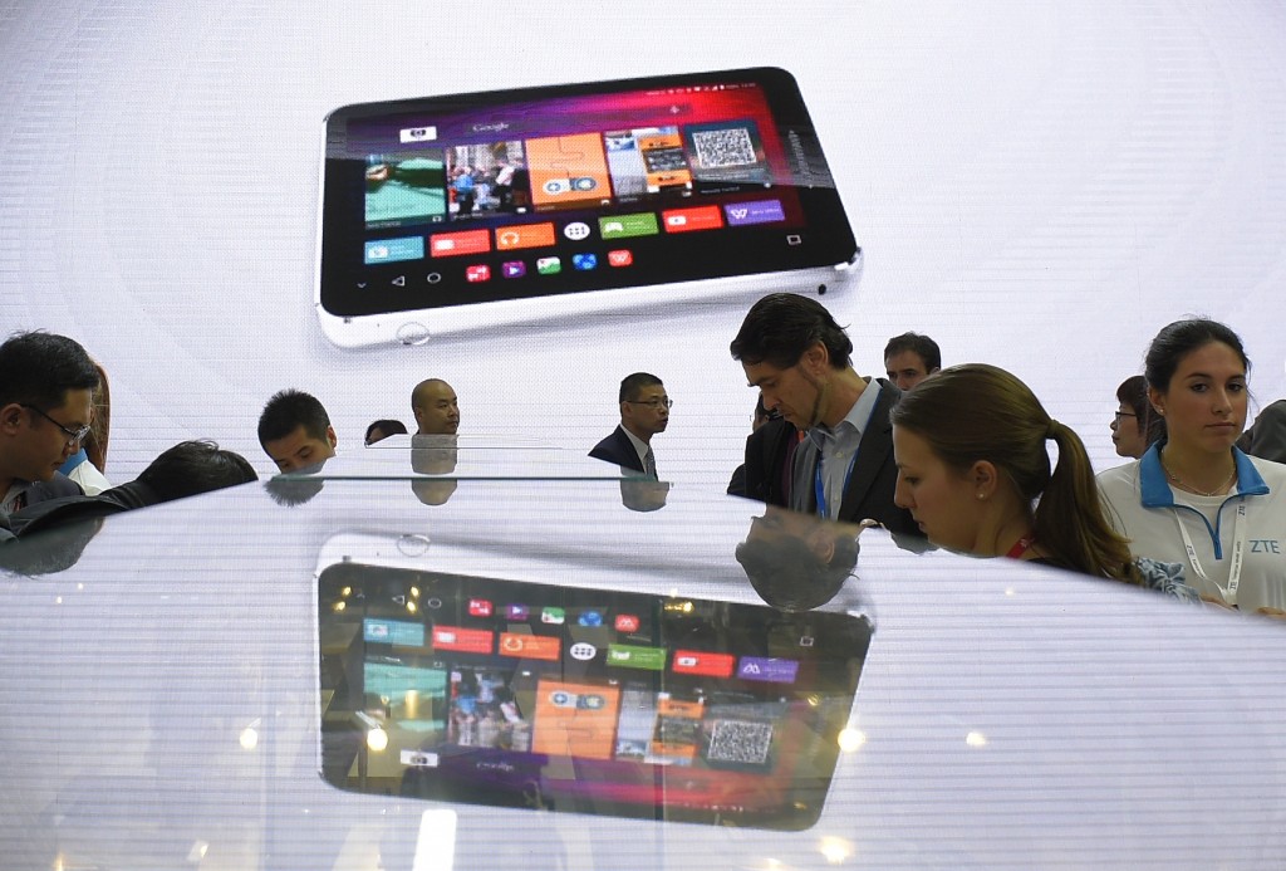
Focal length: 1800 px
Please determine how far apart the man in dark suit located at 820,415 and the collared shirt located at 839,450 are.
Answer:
0.08 meters
